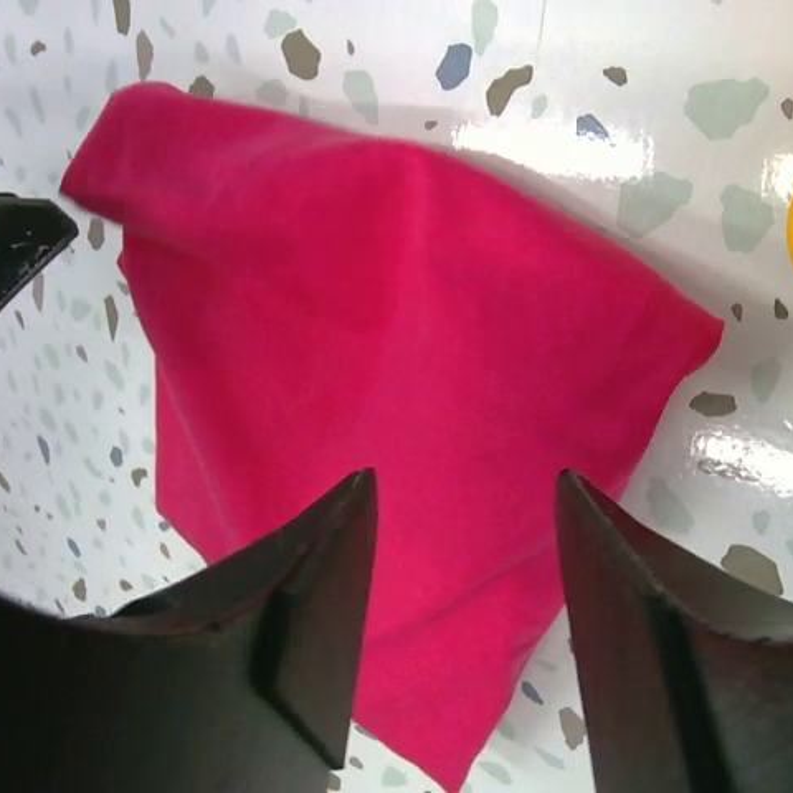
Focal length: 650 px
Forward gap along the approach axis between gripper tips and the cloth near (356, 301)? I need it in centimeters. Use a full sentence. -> To be level with the cloth, the gripper must still advance 9.3 centimeters.
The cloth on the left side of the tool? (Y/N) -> Y
